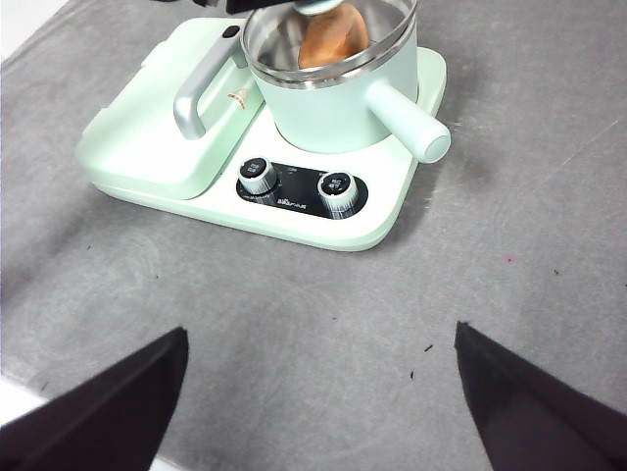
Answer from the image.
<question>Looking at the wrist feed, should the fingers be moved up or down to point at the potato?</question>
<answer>Up.</answer>
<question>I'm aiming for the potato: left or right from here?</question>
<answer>Right.</answer>
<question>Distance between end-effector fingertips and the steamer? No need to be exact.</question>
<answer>28 cm.</answer>
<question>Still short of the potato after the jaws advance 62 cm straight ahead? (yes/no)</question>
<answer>No.</answer>
